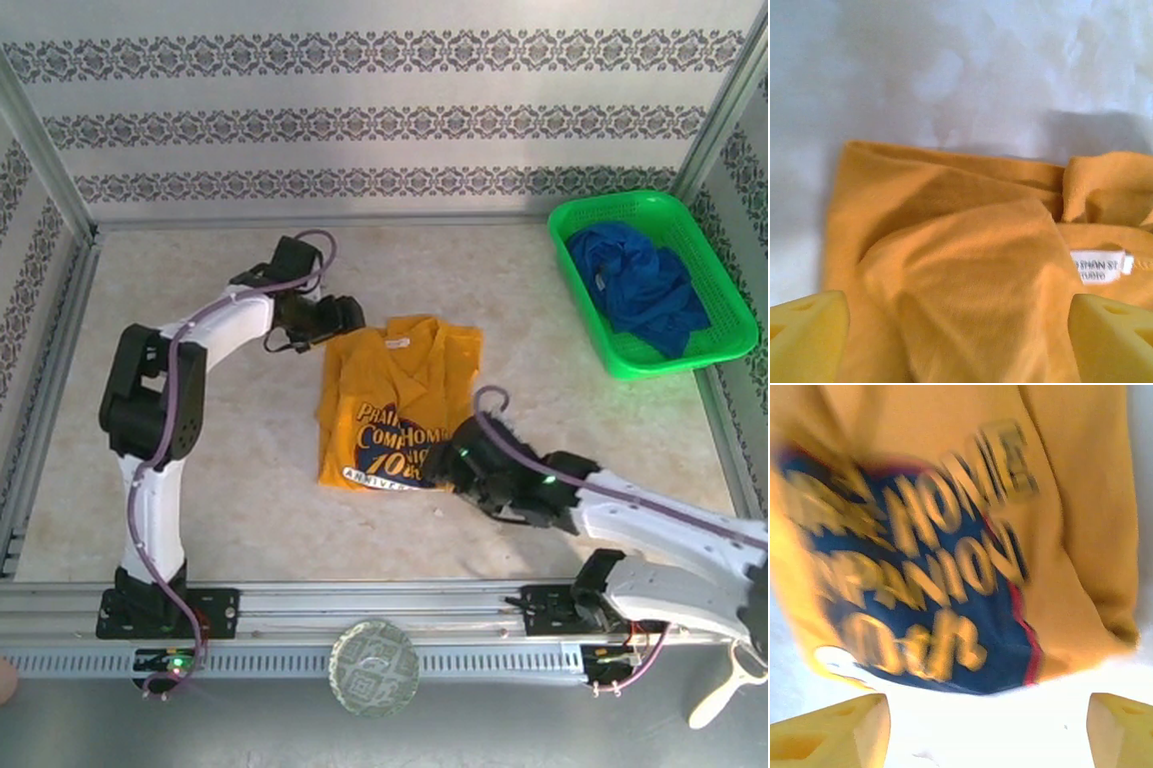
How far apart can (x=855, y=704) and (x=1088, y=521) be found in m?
0.103

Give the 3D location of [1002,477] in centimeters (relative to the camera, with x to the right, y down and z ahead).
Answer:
(1.8, -4.3, 14.4)

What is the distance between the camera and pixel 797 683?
11.94 inches

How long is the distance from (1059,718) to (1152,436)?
0.414ft

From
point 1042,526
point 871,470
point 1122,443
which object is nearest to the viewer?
point 1122,443

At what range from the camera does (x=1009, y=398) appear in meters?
0.139

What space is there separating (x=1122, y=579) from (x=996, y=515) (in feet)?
0.194

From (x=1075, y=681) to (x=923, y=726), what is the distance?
110 mm

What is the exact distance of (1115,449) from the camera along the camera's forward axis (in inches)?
4.69

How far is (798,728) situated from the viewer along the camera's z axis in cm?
7.3

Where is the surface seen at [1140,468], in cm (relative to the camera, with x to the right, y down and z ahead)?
(6.8, -4.1, 12.1)

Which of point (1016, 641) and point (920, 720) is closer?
point (1016, 641)

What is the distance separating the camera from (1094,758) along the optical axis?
0.086 metres

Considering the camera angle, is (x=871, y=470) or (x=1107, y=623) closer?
(x=1107, y=623)

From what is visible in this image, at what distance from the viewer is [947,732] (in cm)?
19.8

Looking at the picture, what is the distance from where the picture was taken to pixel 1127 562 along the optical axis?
123 millimetres

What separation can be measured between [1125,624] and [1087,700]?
1.63 inches

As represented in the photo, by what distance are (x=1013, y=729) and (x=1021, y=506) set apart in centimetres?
11.3

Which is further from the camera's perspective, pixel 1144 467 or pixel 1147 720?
pixel 1144 467

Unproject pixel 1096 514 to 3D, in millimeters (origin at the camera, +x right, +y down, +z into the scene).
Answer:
(52, -24, 126)

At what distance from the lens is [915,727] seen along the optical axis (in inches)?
8.45

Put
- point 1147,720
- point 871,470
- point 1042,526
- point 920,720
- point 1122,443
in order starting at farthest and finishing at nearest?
point 920,720
point 871,470
point 1042,526
point 1122,443
point 1147,720

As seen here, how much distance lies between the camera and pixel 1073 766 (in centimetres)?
15.1
